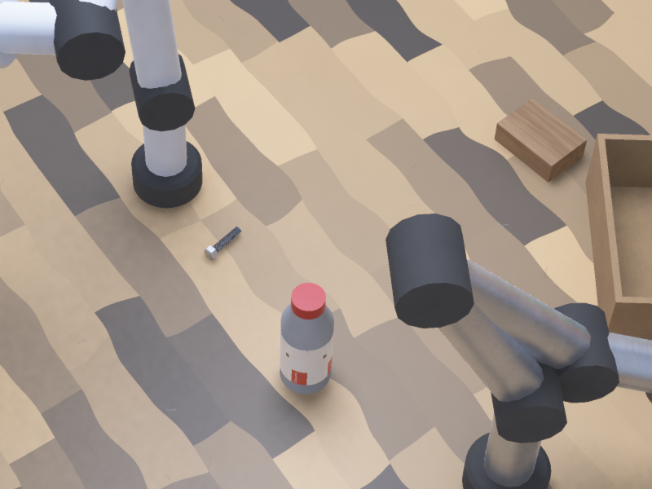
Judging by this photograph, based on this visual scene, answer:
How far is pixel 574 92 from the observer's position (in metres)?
1.779

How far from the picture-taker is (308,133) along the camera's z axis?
1733mm

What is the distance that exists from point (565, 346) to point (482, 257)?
313mm

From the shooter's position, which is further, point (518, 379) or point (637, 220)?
point (637, 220)

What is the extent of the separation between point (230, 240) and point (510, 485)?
37.6cm

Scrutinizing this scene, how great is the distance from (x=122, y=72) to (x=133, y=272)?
0.260m

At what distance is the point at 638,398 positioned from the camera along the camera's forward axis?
1553 millimetres

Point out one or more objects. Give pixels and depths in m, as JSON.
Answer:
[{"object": "bolt", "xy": [221, 244], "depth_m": 1.632}, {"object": "block", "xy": [540, 139], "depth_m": 1.703}]

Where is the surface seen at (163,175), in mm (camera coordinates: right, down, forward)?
(-158, -67, 1646)

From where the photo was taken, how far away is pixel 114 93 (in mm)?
1757

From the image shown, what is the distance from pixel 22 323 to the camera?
1.581 m

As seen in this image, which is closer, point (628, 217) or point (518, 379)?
point (518, 379)

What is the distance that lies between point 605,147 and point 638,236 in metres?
0.098

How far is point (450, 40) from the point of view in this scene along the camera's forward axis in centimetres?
181.8

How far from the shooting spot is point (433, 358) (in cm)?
157.2

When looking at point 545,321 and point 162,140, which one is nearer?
point 545,321

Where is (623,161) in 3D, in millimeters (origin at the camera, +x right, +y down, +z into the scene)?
(293, -81, 1669)

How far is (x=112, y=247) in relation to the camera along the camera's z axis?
1637 mm
